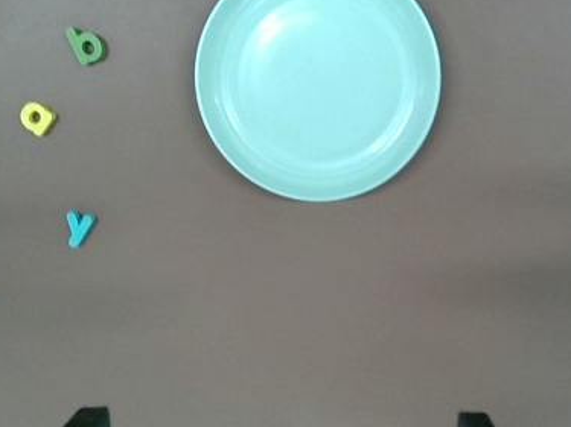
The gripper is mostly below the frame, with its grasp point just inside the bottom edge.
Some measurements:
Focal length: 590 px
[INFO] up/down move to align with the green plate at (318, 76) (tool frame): Up 13.3 centimeters.
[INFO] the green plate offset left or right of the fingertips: Right 0.6 centimeters.
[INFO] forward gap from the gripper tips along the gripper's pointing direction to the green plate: 34.7 centimeters.
